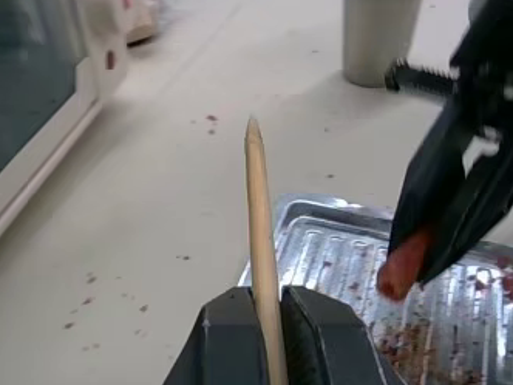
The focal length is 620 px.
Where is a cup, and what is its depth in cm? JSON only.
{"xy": [382, 0], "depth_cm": 41.3}
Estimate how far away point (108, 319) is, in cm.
30.1
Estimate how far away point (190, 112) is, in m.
0.44
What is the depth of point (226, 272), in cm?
31.4
